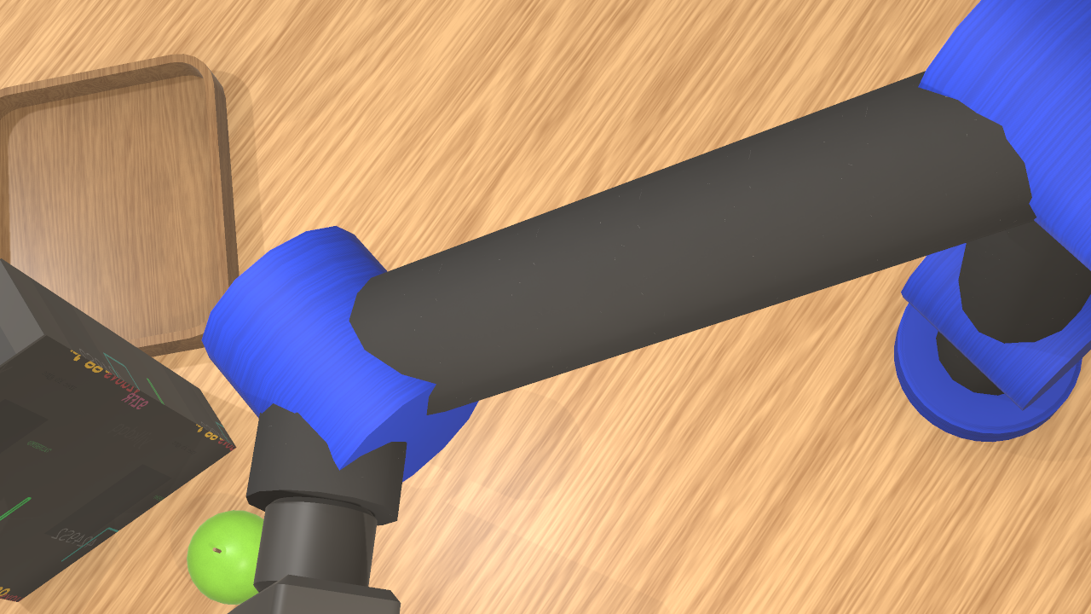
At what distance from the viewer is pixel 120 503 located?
1.023 metres

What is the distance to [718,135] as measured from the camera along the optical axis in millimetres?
1089

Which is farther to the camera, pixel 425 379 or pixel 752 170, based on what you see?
pixel 425 379

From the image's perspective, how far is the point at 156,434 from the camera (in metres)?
0.967

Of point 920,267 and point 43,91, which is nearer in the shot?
point 920,267

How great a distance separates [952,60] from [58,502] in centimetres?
67.4

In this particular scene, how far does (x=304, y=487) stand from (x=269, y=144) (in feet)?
1.820

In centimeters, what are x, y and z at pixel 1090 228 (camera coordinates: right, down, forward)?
(20.3, -2.9, 53.5)

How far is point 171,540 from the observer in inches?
41.51

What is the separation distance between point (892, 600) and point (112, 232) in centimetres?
65.3

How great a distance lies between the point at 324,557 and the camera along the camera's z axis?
63.8 cm

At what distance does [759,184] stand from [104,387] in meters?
0.467

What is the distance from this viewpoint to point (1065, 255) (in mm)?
646

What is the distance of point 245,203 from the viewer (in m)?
1.128

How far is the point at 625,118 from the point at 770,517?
32.4 cm

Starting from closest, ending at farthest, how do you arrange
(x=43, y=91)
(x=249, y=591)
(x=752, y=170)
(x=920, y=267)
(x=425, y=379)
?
(x=752, y=170) → (x=425, y=379) → (x=920, y=267) → (x=249, y=591) → (x=43, y=91)

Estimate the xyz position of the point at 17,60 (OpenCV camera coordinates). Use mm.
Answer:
(-441, -205, 1197)

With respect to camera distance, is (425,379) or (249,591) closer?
(425,379)

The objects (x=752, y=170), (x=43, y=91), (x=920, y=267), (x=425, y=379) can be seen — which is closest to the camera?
(x=752, y=170)

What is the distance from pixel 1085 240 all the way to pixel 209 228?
0.746 m

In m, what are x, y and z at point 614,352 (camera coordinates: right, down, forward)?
(0.030, 0.020, 0.632)

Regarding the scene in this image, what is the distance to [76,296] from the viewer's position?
112.1 cm

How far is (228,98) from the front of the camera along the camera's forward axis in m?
1.158
